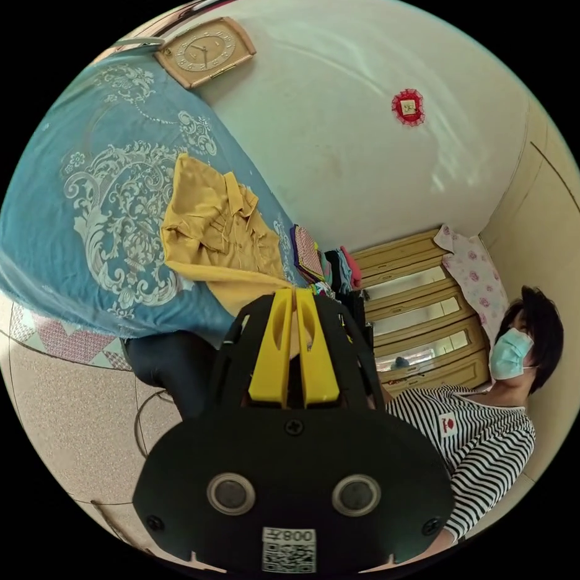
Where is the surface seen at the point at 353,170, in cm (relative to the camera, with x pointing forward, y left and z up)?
(139.5, -60.6, 116.6)

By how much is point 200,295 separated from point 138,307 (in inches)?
7.78

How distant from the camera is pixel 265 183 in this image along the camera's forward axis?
1.388 metres

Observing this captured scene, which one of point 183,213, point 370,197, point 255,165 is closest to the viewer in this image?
point 183,213

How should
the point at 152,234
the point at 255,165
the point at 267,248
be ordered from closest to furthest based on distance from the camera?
the point at 152,234 → the point at 267,248 → the point at 255,165

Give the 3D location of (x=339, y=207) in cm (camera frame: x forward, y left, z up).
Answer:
(185.1, -57.3, 95.5)

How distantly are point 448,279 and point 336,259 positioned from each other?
1.784 metres

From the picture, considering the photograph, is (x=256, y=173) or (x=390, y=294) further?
(x=390, y=294)

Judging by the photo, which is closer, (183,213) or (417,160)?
(183,213)

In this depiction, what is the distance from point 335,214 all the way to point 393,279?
4.139 ft

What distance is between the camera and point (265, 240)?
107.9 centimetres

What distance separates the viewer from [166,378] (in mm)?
387

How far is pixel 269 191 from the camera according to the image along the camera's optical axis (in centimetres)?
144.0

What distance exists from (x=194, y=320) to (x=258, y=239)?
659 millimetres

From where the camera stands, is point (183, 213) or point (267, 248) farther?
point (267, 248)

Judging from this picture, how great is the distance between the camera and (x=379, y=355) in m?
2.100

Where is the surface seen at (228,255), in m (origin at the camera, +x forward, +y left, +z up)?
(0.706, 0.261, 0.147)

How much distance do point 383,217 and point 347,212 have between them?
1.880 ft

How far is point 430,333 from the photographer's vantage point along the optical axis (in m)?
1.853

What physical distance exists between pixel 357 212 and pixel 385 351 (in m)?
1.860

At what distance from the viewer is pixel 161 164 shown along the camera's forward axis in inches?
16.52

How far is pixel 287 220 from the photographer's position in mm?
1757

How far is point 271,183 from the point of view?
1464mm
